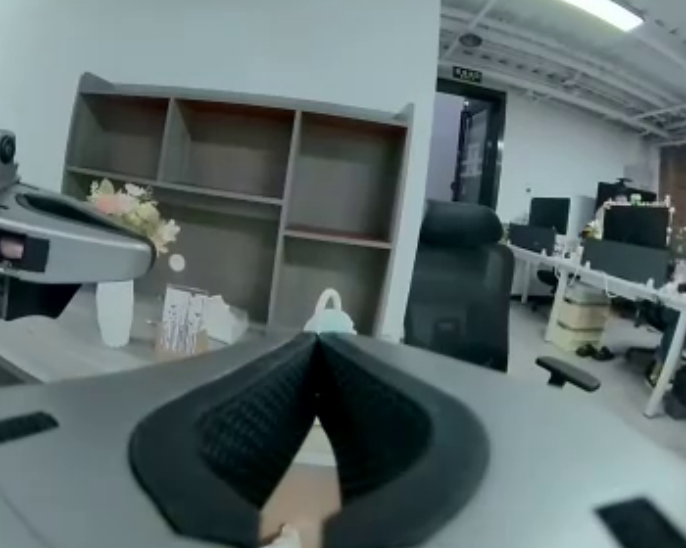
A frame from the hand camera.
Does the surface at 361,167 or the surface at 528,175 sit farther from the camera?
A: the surface at 361,167 B: the surface at 528,175
B
Check whether the surface at 89,147 lies at a greater depth than the surface at 575,96.
A: Yes B: No
B
I want to know how far the surface at 361,167 is from the surface at 89,147.
A: 20.7 in B: 31.0 in
B
In three-dimensional space, how far apart are the surface at 575,96 and the surface at 585,116?
A: 38.8 in B: 22.9 in
B
Find the depth of the surface at 585,116.
A: 275.0 in B: 128.0 in C: 590.6 in
B
Camera distance of the surface at 232,73?
A: 24.8 in B: 8.6 in C: 14.6 in D: 42.2 in
A
Straight-line distance, the surface at 428,53 to the surface at 232,73?
A: 21.8 in B: 65.1 in C: 37.7 in
A
